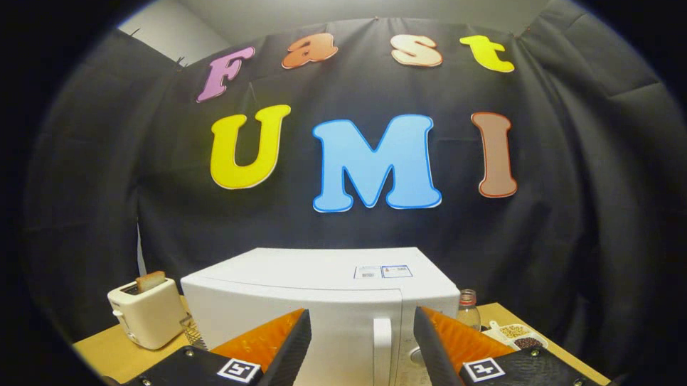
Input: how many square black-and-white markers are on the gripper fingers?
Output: two
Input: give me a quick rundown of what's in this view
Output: A white microwave sits on a wooden-looking table, with a cream toaster holding bread on the left and a glass bottle on the right. Behind it hangs a black cloth with big colourful letters spelling "Fast UMI". Two orange and black gripper fingers with square markers reach in from the bottom.
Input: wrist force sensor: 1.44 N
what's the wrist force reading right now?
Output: 1.44 N
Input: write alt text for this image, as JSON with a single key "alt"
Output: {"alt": "Wide-angle view from a gripper facing a white microwave and a toaster, with colourful letters on a black cloth behind"}
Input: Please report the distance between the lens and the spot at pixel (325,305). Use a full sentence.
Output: The estimated depth of the spot at pixel (325,305) from the camera is 25 cm.
